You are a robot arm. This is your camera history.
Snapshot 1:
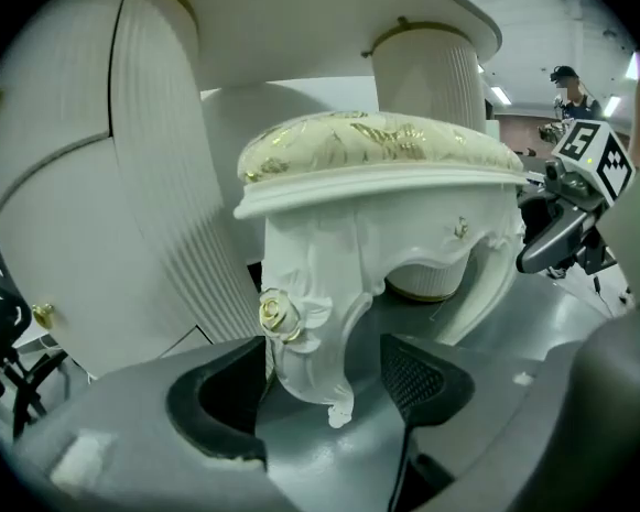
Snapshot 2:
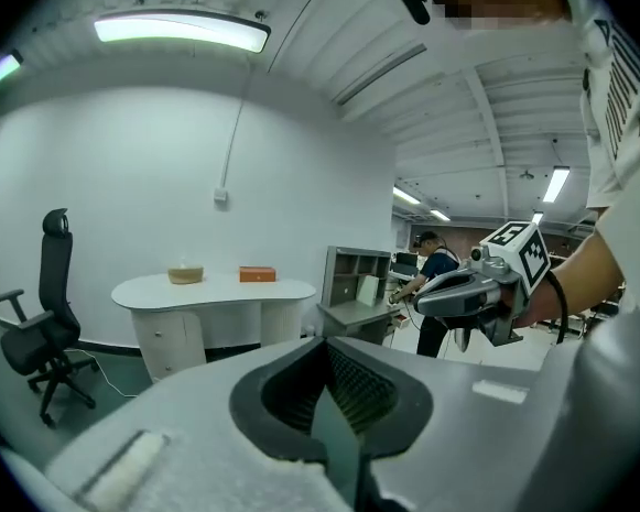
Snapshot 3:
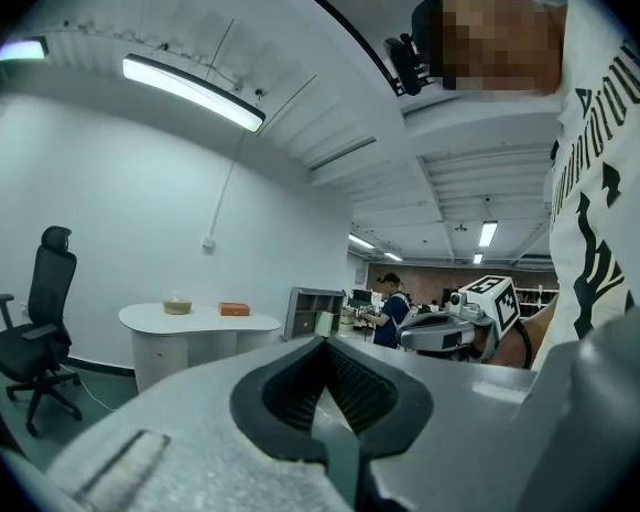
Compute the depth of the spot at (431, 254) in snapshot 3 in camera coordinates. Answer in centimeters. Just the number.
474.0
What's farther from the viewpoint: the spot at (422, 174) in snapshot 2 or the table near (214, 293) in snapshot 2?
spot at (422, 174) in snapshot 2
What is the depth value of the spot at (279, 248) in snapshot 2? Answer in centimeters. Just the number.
141.0
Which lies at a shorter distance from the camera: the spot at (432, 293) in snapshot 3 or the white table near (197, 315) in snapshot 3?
white table near (197, 315) in snapshot 3
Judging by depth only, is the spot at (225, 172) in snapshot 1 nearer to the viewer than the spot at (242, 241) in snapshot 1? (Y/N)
Y.
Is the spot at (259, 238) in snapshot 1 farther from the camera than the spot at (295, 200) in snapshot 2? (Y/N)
N.
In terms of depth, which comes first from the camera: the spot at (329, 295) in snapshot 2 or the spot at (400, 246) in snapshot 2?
spot at (329, 295) in snapshot 2
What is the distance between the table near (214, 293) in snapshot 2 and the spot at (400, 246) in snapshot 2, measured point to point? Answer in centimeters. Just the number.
589.5
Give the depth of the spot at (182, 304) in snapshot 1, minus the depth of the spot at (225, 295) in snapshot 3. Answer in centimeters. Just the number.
-129.6
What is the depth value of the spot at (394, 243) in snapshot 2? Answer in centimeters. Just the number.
542.5
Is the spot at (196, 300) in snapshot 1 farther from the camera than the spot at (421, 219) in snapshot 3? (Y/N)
N.
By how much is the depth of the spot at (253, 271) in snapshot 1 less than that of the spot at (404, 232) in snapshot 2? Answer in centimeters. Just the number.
485.0
